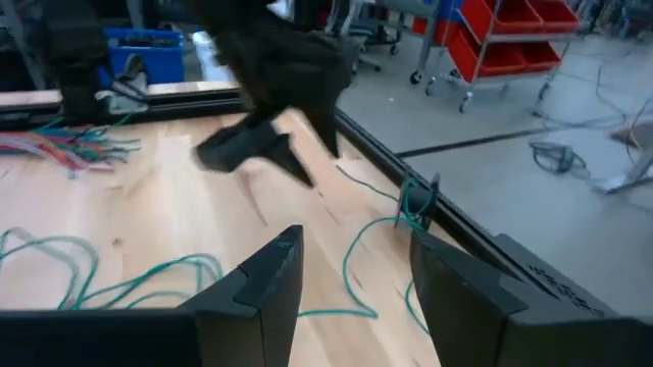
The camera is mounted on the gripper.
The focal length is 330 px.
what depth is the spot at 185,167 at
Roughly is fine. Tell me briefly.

About 43cm from the camera.

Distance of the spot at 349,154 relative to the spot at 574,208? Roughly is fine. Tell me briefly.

Best guess: 182cm.

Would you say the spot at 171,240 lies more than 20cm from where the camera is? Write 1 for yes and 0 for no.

1

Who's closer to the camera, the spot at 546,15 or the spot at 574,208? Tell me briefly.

The spot at 574,208 is in front.

